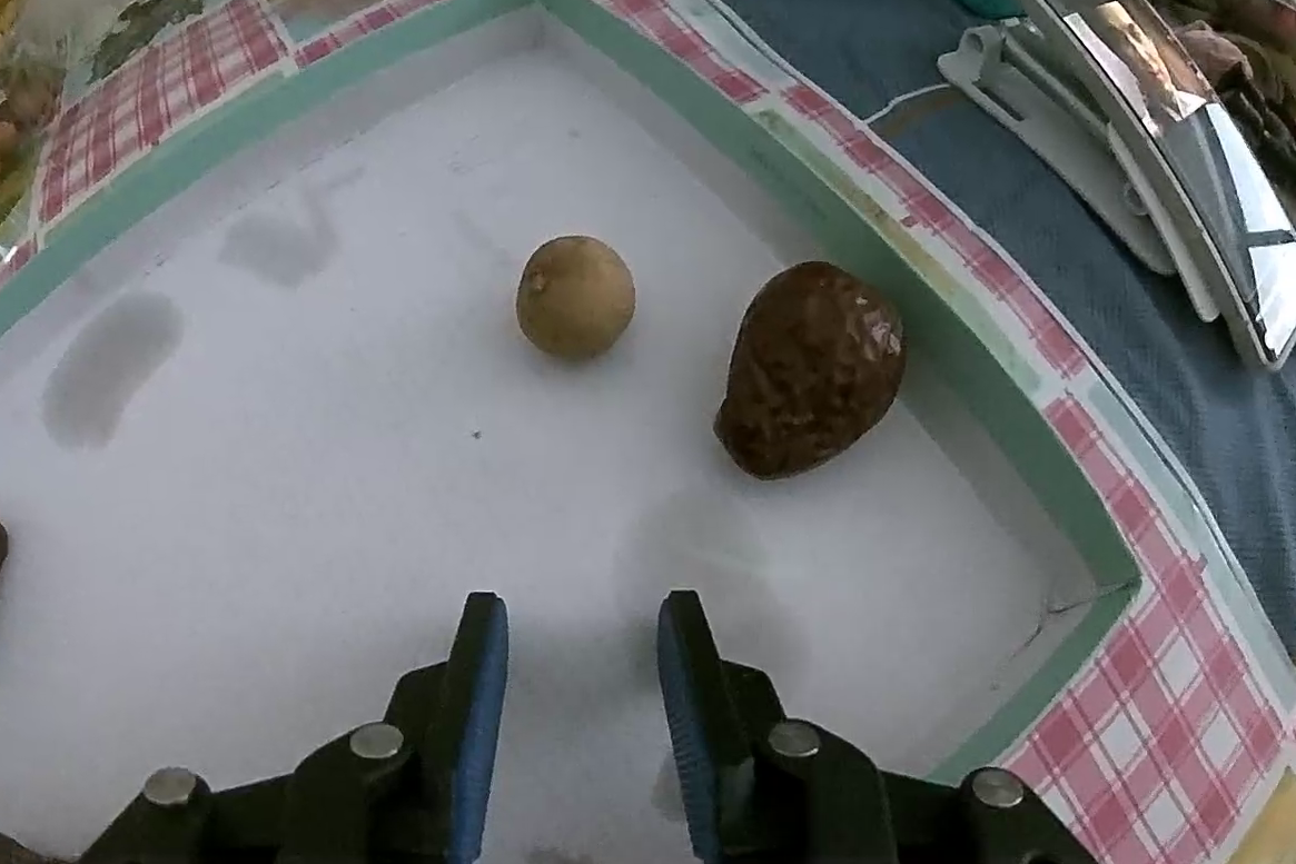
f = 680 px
Input: An arrow in the image starts at the glossy avocado and ends at the round brown fruit at (576,296). Ignoring vertical movement, which way does it point, left or right?
Output: left
Input: If the glossy avocado should be pushed away from the round brown fruit at (576,296), do the fingers go on its right or left side in the camera image?
Output: left
